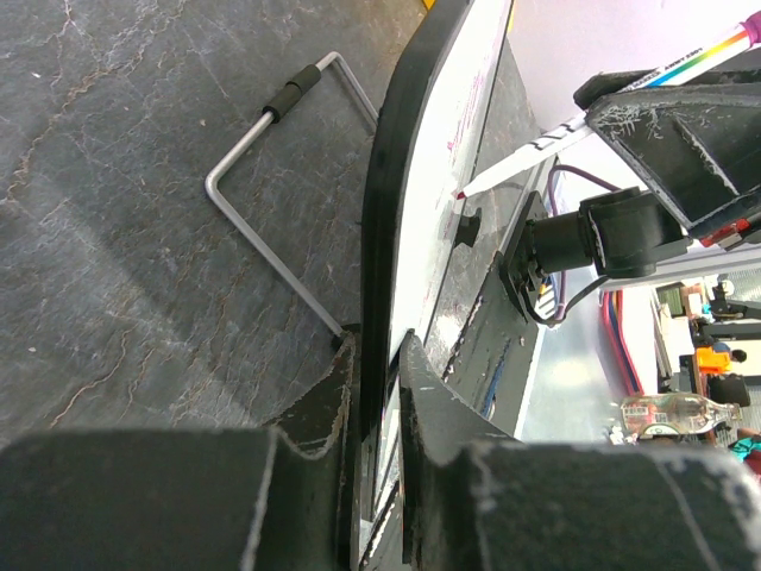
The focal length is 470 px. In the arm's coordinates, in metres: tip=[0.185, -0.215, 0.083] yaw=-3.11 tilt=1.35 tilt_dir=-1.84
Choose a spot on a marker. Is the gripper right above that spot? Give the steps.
Marker: pixel (743, 36)
Spot straight below the gripper: (231, 373)
Offset right in the picture ≈ 0.076 m
Offset up in the picture ≈ 0.115 m
Picture right, in the arm's axes = (cos(yaw), sin(yaw)) = (cos(-3.11), sin(-3.11)) = (-1.000, -0.032)
Picture up, in the arm's axes = (-sin(yaw), cos(yaw)) = (0.032, -1.000)
Move = offset right × picture right + offset up × picture up = 0.076 × (-1.000, -0.032) + 0.115 × (0.032, -1.000) = (-0.072, -0.117) m
Goal = tip + move = (0.185, -0.215) + (-0.072, -0.117) = (0.113, -0.332) m
Length of the move = √((-0.072)² + (-0.117)²) = 0.137 m
Lined up (within 0.02 m)? 0.137 ≥ 0.02, so no
